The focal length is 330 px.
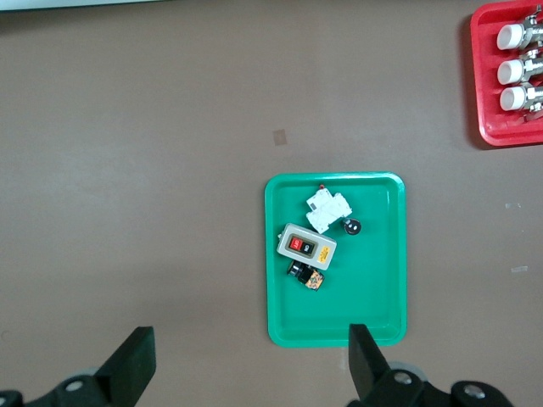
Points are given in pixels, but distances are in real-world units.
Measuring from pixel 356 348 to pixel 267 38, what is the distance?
63.2 centimetres

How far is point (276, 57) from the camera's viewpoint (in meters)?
0.634

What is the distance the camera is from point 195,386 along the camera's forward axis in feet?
2.165

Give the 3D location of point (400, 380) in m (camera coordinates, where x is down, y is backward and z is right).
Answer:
(0.054, -0.102, 0.040)

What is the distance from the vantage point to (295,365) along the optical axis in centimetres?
65.5

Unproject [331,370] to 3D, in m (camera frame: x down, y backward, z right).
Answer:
(0.328, -0.654, 0.114)

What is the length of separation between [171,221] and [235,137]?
0.680 ft

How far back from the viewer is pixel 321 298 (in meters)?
0.647

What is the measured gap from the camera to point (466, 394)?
0.307 ft

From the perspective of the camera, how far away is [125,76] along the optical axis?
0.640 meters

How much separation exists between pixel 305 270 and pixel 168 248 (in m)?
0.274

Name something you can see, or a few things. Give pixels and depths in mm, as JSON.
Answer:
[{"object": "green tray", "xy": [373, 289], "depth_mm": 644}]

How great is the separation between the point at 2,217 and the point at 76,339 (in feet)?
0.942

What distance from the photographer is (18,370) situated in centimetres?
66.5

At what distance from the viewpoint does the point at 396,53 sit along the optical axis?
0.629 meters
